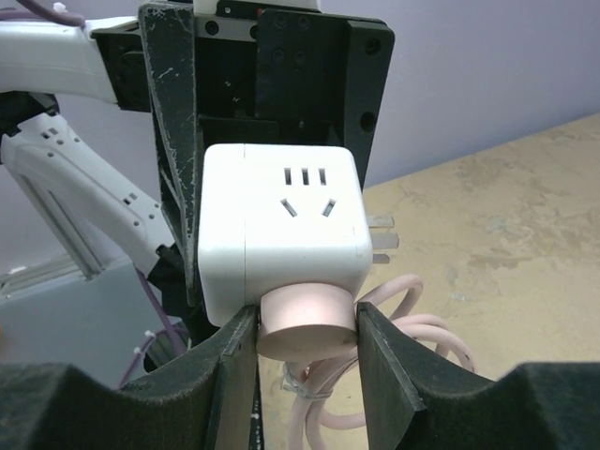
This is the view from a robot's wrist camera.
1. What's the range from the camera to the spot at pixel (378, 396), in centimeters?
Roughly 9.2 centimeters
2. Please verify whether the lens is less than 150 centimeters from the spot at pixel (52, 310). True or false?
True
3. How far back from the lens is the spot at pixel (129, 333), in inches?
Roughly 23.1 inches
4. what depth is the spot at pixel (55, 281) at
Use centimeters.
Roughly 78.3 centimeters
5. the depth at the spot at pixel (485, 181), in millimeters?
Roughly 656 millimeters
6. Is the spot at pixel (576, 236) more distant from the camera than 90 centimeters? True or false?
False
